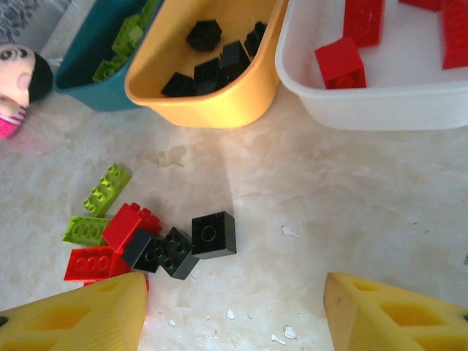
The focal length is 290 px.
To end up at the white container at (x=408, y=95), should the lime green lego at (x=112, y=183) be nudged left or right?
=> Right.
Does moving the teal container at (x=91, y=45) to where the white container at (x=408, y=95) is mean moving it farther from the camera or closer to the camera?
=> Closer.
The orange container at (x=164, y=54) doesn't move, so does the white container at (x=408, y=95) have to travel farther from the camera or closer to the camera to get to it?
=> Farther.
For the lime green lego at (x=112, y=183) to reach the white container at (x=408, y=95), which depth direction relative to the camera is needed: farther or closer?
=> Closer.
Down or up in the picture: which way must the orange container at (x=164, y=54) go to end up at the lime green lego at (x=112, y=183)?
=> Down.
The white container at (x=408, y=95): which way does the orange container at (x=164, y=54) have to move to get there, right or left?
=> Right.
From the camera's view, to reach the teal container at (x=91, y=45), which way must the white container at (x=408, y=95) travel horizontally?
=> Left.
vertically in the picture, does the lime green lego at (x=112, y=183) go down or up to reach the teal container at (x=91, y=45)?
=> Up.
